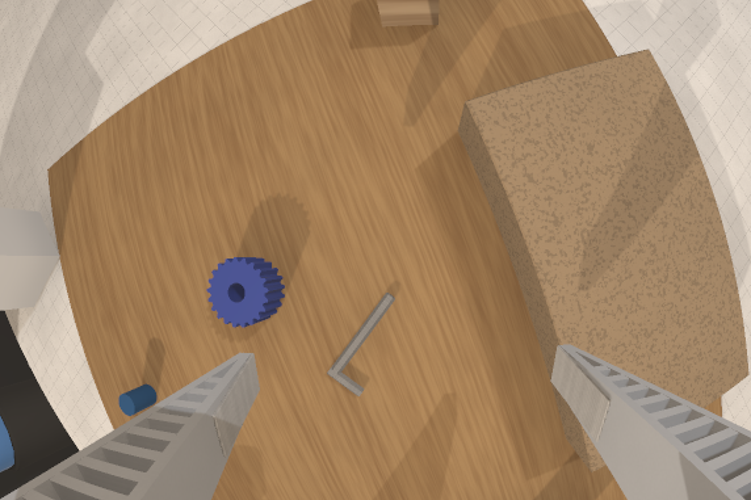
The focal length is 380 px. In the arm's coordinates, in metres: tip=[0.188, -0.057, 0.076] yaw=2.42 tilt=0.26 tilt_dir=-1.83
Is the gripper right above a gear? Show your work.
Gear: at (254, 288)
Where the gripper would land: (414, 333)
Gap right in the image ≈ -0.078 m
Gap up in the image ≈ 0.025 m
Image right, in the arm's axes = (cos(yaw), sin(yaw)) = (cos(2.42), sin(2.42)) = (-0.751, 0.661)
Image up, in the arm's axes = (-sin(yaw), cos(yaw)) = (-0.661, -0.751)
Move = gap right × image right + gap up × image up = -0.078 × (-0.751, 0.661) + 0.025 × (-0.661, -0.751) = (0.042, -0.070) m
Goal = tip + move = (0.188, -0.057) + (0.042, -0.070) = (0.230, -0.127) m
Length of the move = √(0.042² + (-0.070)²) = 0.082 m
Lined up (within 0.02 m)? 0.082 ≥ 0.02, so no
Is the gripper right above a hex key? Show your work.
Hex key: at (356, 345)
Where the gripper would land: (414, 333)
Gap right in the image ≈ -0.030 m
Gap up in the image ≈ -0.007 m
Image right, in the arm's axes = (cos(yaw), sin(yaw)) = (cos(2.42), sin(2.42)) = (-0.751, 0.661)
Image up, in the arm's axes = (-sin(yaw), cos(yaw)) = (-0.661, -0.751)
Move = gap right × image right + gap up × image up = -0.030 × (-0.751, 0.661) + (-0.007) × (-0.661, -0.751) = (0.027, -0.015) m
Goal = tip + move = (0.188, -0.057) + (0.027, -0.015) = (0.215, -0.072) m
Length of the move = √(0.027² + (-0.015)²) = 0.031 m
Lined up (within 0.02 m)? 0.031 ≥ 0.02, so no
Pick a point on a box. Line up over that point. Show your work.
Box: at (612, 227)
Where the gripper would land: (414, 333)
Gap right in the image ≈ 0.088 m
Gap up in the image ≈ 0.051 m
Image right, in the arm's axes = (cos(yaw), sin(yaw)) = (cos(2.42), sin(2.42)) = (-0.751, 0.661)
Image up, in the arm's axes = (-sin(yaw), cos(yaw)) = (-0.661, -0.751)
Move = gap right × image right + gap up × image up = 0.088 × (-0.751, 0.661) + 0.051 × (-0.661, -0.751) = (-0.100, 0.020) m
Goal = tip + move = (0.188, -0.057) + (-0.100, 0.020) = (0.088, -0.037) m
Length of the move = √((-0.100)² + 0.020²) = 0.102 m
Lined up already (within 0.02 m)? 0.102 ≥ 0.02, so no
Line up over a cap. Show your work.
Cap: at (137, 399)
Where the gripper would land: (414, 333)
Gap right in the image ≈ -0.170 m
Gap up in the image ≈ -0.049 m
Image right, in the arm's axes = (cos(yaw), sin(yaw)) = (cos(2.42), sin(2.42)) = (-0.751, 0.661)
Image up, in the arm's axes = (-sin(yaw), cos(yaw)) = (-0.661, -0.751)
Move = gap right × image right + gap up × image up = -0.170 × (-0.751, 0.661) + (-0.049) × (-0.661, -0.751) = (0.160, -0.076) m
Goal = tip + move = (0.188, -0.057) + (0.160, -0.076) = (0.348, -0.133) m
Length of the move = √(0.160² + (-0.076)²) = 0.177 m
Lined up already (within 0.02 m)? 0.177 ≥ 0.02, so no
